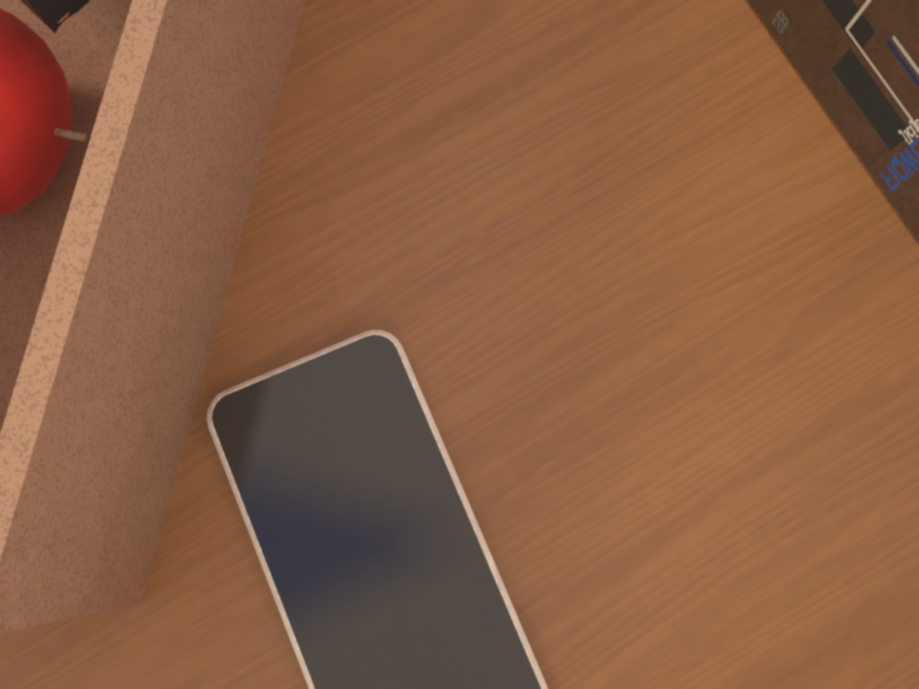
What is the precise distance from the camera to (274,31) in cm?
35.1

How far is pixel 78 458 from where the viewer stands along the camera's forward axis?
25.9 centimetres

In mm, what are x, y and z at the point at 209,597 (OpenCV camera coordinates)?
(-83, 85, 342)

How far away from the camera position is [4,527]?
0.23 metres

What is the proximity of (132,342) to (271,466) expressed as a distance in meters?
0.08

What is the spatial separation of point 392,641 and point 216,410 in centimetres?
9.6

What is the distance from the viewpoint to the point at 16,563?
9.29 inches

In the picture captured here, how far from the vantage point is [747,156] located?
0.37m

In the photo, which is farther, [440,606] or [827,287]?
[827,287]

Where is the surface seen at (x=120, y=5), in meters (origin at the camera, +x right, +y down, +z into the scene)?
(-0.125, -0.125, 0.378)

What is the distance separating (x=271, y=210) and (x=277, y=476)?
0.315ft

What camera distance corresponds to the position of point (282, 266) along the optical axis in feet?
1.19

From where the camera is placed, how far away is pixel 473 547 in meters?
0.34

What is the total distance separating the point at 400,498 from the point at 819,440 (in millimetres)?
145

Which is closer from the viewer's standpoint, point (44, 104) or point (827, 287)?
point (44, 104)

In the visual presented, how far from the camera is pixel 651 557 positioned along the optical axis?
0.34 meters

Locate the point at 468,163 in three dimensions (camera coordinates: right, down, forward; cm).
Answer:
(0.3, -6.5, 37.1)

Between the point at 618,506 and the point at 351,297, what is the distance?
11.7cm

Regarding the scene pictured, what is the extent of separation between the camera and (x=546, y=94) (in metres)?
0.38

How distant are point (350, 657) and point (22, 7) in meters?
0.26

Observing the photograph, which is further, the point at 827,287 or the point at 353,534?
the point at 827,287
